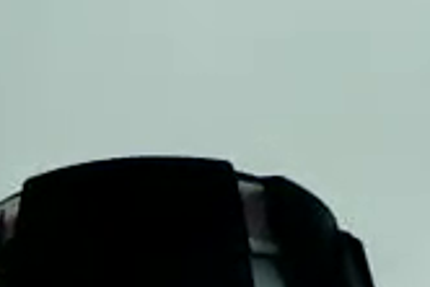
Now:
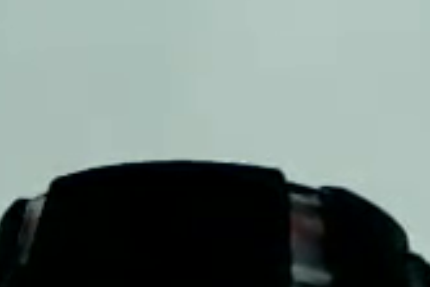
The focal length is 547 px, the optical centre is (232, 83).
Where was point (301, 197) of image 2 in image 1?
[248, 184]
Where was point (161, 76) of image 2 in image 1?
[85, 92]
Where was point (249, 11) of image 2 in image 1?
[164, 31]
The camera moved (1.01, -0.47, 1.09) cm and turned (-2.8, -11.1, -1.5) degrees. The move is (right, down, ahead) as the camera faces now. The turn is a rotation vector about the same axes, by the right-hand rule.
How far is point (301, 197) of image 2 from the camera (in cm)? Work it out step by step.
In image 1: (248, 184)
Lens distortion: small
Corrected for the turn = (248, 184) rotated by (2.8, 11.1, 1.5) degrees = (353, 160)
Shift in x = 353 − 301 = 52 px
Pixels from centre = 353 − 232 = 121 px
Depth = (focal length × move right − pixels from centre × move ahead) ÷ shift = (547 × 1.01 − 121 × 1.09) ÷ 52 = (552.47 − 131.89) ÷ 52 = 420.58 ÷ 52 = 8.1 cm
